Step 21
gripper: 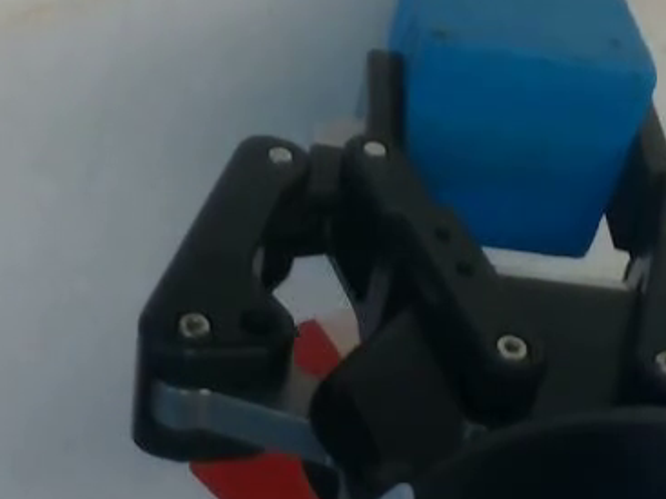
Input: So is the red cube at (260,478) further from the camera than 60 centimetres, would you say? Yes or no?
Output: no
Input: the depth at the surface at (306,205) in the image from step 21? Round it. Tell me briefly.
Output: About 19 centimetres from the camera.
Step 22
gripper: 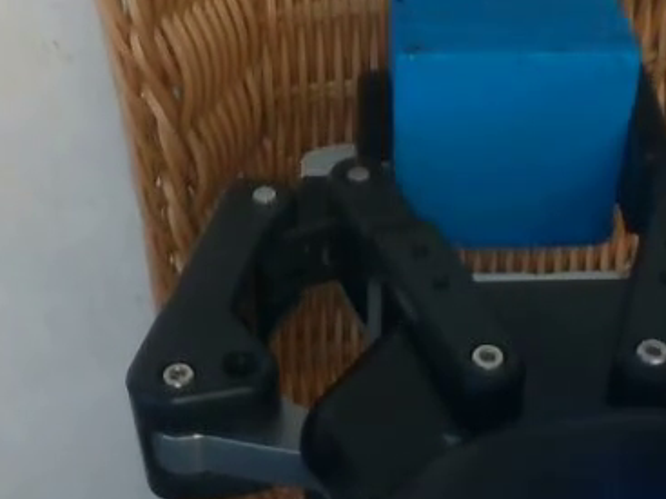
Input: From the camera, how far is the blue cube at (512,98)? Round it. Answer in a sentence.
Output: It's 20 centimetres away.
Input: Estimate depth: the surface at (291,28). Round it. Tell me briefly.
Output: Roughly 32 centimetres from the viewpoint.
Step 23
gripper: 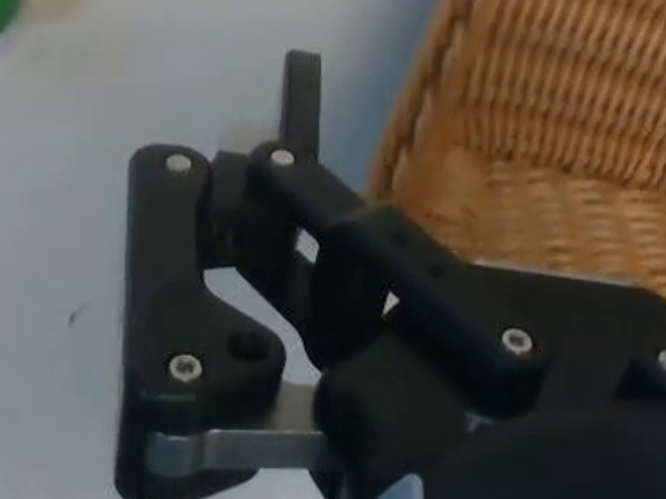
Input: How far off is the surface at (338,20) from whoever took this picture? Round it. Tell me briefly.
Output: Estimated at 41 centimetres.
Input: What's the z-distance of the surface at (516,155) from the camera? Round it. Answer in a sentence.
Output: It's roughly 43 centimetres from the lens.
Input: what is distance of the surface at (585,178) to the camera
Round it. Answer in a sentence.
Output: Its depth is about 44 centimetres.
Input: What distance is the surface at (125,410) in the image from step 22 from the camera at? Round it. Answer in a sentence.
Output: It's about 41 centimetres away.
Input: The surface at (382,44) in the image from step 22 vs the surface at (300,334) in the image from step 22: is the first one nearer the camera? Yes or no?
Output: yes
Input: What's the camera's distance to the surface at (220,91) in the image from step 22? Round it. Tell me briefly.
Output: 31 centimetres.
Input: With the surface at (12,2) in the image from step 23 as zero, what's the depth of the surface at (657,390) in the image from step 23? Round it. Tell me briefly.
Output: Around -24 centimetres, I think.
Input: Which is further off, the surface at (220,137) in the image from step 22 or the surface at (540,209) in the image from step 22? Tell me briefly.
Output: Farther: the surface at (220,137) in the image from step 22
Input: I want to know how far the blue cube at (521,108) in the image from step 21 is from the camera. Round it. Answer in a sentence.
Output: It's about 20 centimetres away.
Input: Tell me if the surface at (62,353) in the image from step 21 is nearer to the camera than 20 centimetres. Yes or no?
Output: no
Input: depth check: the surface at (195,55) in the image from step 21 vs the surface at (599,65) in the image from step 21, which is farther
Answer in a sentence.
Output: My answer is the surface at (195,55) in the image from step 21.
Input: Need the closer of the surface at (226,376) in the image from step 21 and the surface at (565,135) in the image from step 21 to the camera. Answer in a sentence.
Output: The closer one is the surface at (226,376) in the image from step 21.
